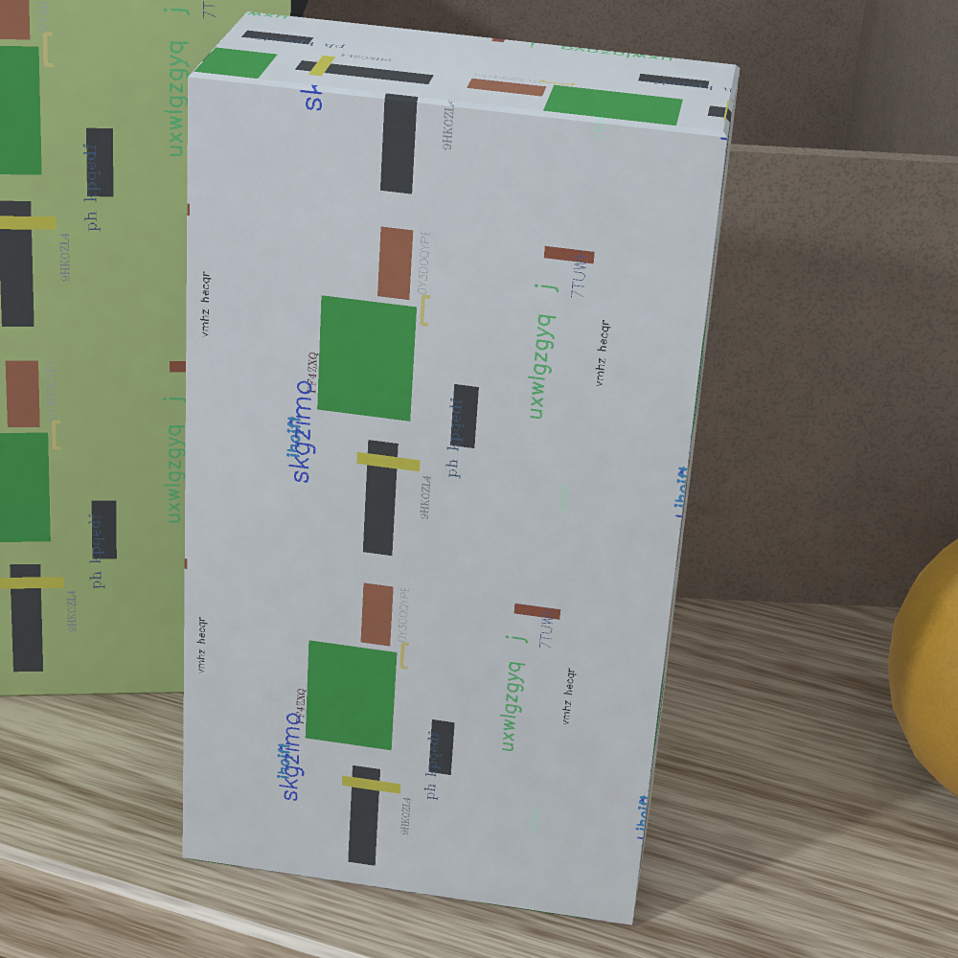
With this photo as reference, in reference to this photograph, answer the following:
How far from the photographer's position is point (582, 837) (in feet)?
1.503

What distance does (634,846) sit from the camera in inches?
17.99

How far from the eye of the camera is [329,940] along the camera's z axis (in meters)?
0.457

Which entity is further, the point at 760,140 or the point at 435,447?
the point at 760,140

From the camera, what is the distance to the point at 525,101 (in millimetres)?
396

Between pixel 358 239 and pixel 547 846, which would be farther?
pixel 547 846

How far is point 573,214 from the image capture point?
0.399m

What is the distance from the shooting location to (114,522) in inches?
20.01

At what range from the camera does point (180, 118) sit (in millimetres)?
467

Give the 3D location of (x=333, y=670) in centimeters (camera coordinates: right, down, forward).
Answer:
(-2.8, 3.7, 44.9)

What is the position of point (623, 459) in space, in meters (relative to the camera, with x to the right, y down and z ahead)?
(0.026, -0.004, 0.419)

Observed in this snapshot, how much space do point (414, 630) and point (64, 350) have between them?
10.5 centimetres

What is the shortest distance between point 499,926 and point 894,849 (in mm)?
92

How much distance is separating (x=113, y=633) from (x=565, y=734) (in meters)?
0.125

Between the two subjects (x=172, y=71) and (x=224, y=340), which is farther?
(x=172, y=71)

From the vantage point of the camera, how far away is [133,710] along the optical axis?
524mm

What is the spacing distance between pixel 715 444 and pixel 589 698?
0.453 ft

